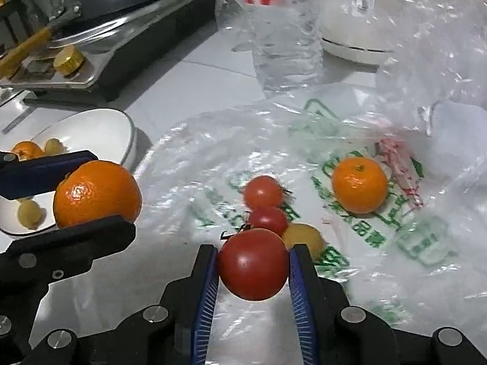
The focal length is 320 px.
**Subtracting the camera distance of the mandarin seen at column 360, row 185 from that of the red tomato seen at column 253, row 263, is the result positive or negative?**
negative

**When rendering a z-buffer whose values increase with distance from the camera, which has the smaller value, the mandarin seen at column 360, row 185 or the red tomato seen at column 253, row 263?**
the red tomato

